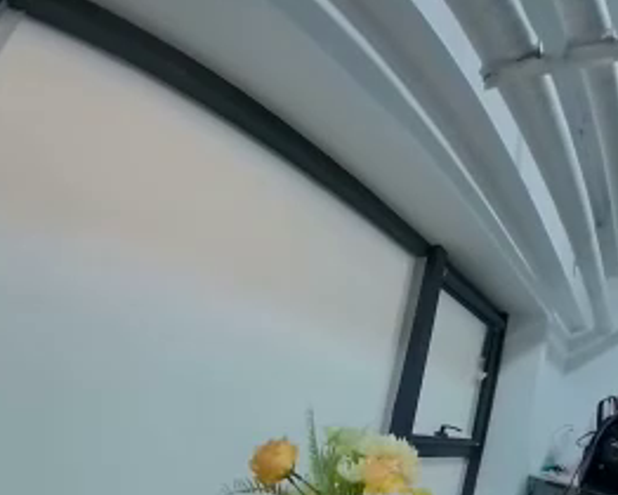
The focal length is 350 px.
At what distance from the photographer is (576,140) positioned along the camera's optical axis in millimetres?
2207

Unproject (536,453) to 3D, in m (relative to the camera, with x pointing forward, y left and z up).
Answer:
(1.782, -1.529, -1.299)

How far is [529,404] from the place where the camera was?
66.04 inches

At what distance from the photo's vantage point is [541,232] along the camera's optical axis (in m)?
1.539

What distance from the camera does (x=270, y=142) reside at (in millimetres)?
1131

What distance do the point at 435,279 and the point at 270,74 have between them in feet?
3.359

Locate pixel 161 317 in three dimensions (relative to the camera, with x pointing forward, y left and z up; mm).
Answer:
(876, 367, -153)

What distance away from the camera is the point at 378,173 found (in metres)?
1.231

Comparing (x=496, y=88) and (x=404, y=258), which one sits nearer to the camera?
(x=496, y=88)

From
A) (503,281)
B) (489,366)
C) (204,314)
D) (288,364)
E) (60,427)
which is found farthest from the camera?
(489,366)

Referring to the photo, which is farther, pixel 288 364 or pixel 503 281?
pixel 503 281

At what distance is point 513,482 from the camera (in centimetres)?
150.2

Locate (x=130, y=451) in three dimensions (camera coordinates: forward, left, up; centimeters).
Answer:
(74.7, 45.7, -45.1)

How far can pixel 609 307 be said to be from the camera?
1908 mm

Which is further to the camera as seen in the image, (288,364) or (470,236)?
(470,236)

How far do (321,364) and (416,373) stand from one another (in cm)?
47.2

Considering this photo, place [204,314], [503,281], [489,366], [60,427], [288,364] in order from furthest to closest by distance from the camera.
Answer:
[489,366] > [503,281] > [288,364] > [204,314] > [60,427]

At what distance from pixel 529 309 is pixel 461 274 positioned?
24.29 inches

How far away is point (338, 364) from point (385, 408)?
13.64 inches

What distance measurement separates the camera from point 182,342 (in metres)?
0.894

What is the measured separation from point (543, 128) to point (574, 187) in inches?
13.01

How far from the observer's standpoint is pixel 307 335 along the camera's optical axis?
1146 mm

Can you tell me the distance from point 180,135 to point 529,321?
2052mm
